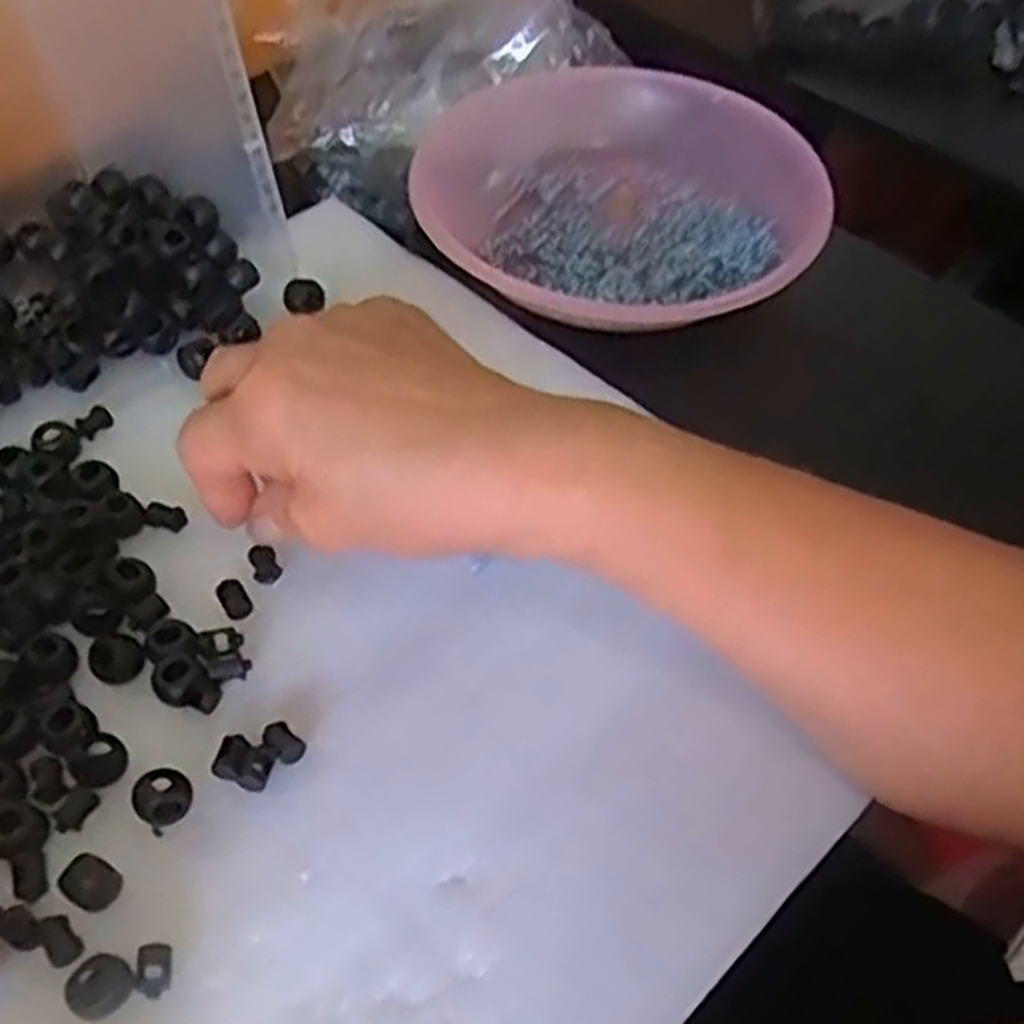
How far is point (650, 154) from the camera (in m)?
0.45
